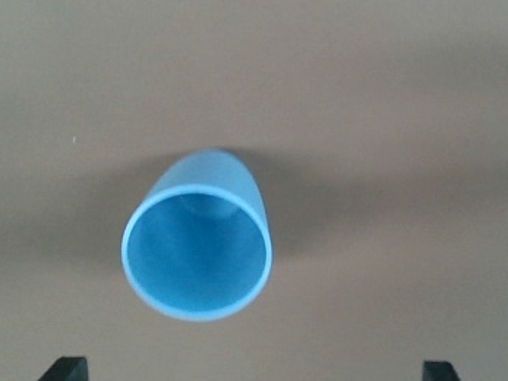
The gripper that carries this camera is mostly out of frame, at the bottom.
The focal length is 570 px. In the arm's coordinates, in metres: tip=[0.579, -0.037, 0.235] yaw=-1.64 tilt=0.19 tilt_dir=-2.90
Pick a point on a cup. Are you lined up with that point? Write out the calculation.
Cup: at (198, 239)
Where the gripper would land: (258, 205)
Offset right in the image ≈ -0.041 m
Offset up in the image ≈ -0.051 m
Image right, in the arm's axes = (cos(yaw), sin(yaw)) = (cos(-1.64), sin(-1.64)) = (-0.069, -0.998)
Image up, in the arm's axes = (-sin(yaw), cos(yaw)) = (0.998, -0.069)
Move = offset right × image right + offset up × image up = -0.041 × (-0.069, -0.998) + (-0.051) × (0.998, -0.069) = (-0.048, 0.044) m
Target = tip + move = (0.579, -0.037) + (-0.048, 0.044) = (0.531, 0.007) m
Distance to move = √((-0.048)² + 0.044²) = 0.065 m
Lined up (within 0.02 m)? 0.065 ≥ 0.02, so no
